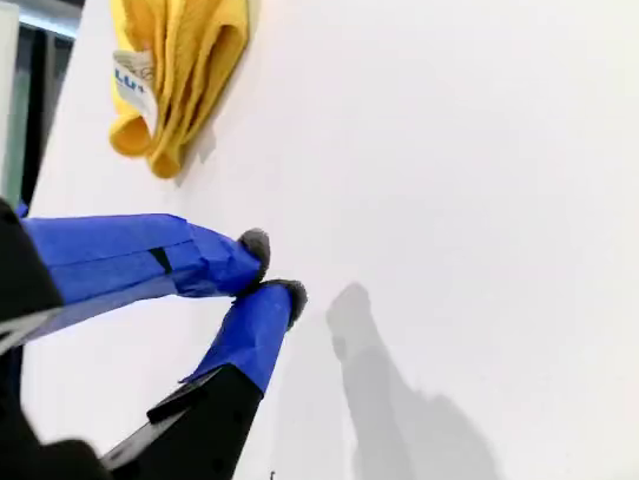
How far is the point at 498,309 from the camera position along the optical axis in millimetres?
142

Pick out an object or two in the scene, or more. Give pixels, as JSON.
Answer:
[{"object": "little white tag", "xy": [133, 84]}]

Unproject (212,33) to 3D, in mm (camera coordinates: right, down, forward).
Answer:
(-51, -99, 256)

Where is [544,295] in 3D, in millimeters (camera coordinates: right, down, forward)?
(56, 14, 133)

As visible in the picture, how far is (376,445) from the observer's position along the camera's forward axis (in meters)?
0.17

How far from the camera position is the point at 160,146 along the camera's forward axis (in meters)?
0.29

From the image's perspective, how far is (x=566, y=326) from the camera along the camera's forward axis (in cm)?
12.7

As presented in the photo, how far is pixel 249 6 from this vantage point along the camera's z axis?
257 mm

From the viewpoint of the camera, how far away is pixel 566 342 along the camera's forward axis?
0.417 feet

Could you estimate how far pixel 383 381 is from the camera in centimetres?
16.7

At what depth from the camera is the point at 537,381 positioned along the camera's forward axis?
0.13 meters
